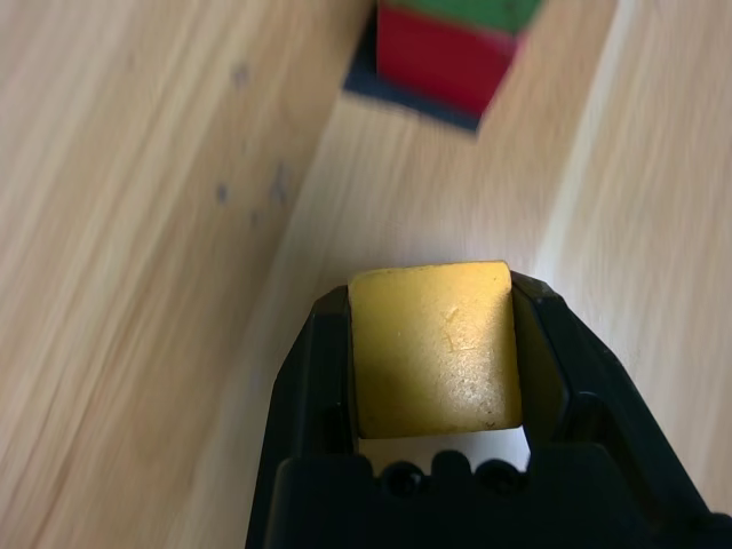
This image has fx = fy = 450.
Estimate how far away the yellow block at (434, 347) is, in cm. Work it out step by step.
Real size ≈ 3.8 cm
Edge pixels: (428, 267), (441, 432)
Apparent size = √((441 − 428)² + (432 − 267)²) = 166 px
Depth = focal length × real size ÷ apparent size = 450 × 3.8 ÷ 166 = 10.3 cm
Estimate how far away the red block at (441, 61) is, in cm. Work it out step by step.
Real size ≈ 4.0 cm
Edge pixels: (378, 45), (502, 78)
Apparent size = √((502 − 378)² + (78 − 45)²) = 128 px
Depth = focal length × real size ÷ apparent size = 450 × 4.0 ÷ 128 = 14.1 cm
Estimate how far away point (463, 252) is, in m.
0.15
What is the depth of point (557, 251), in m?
0.15
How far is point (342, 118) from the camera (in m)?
0.15
